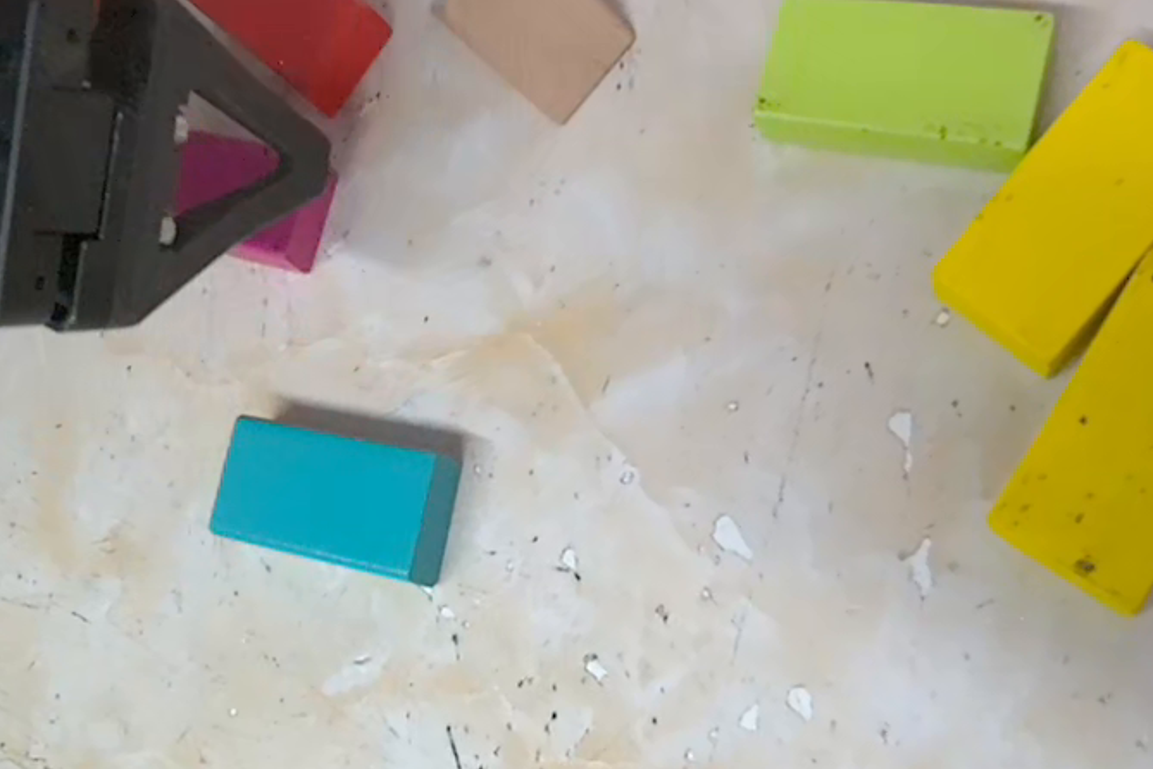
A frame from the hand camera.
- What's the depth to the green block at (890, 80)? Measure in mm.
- 257 millimeters
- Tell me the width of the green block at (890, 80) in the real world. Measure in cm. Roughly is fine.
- 3 centimeters
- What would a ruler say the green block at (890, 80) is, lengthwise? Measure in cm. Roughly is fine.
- 6 centimeters
